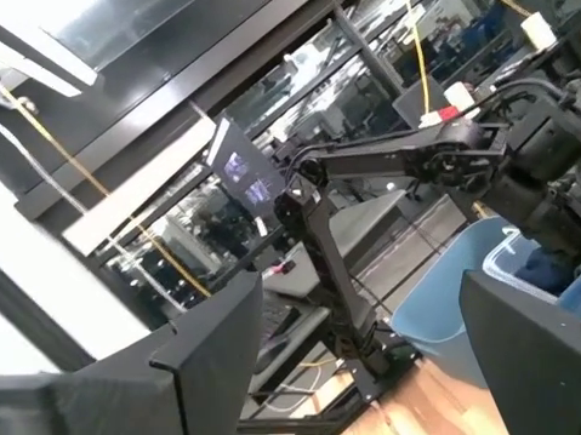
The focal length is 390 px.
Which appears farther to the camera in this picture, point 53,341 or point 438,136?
point 53,341

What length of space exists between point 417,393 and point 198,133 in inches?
131.41

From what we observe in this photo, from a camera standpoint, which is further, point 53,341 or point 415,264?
point 415,264

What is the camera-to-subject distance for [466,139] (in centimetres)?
39.8

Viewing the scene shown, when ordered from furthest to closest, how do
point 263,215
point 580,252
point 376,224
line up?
point 263,215, point 376,224, point 580,252

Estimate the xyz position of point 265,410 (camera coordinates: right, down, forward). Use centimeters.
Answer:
(-6.4, 50.4, 103.2)

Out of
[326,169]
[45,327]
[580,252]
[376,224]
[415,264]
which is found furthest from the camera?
[415,264]

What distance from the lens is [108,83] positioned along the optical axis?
348.4cm

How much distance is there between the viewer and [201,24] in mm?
3479

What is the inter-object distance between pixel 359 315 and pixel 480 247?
266mm

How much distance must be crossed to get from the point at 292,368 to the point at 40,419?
1.10 metres

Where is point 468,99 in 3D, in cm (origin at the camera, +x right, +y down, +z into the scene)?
(107.5, -71.0, 225.9)

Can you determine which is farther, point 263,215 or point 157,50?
point 157,50

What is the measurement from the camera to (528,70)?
2.36 m

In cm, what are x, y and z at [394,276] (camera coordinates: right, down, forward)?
(89.0, 50.5, 326.1)

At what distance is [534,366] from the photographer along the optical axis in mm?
70

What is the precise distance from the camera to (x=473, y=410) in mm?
530

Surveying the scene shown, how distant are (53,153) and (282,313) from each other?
3.16 m

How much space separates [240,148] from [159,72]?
264.4cm

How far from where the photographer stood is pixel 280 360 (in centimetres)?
105.5

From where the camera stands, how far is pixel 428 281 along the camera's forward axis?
2.243 feet

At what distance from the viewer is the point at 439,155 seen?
402 millimetres

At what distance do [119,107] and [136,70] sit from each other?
34.3cm
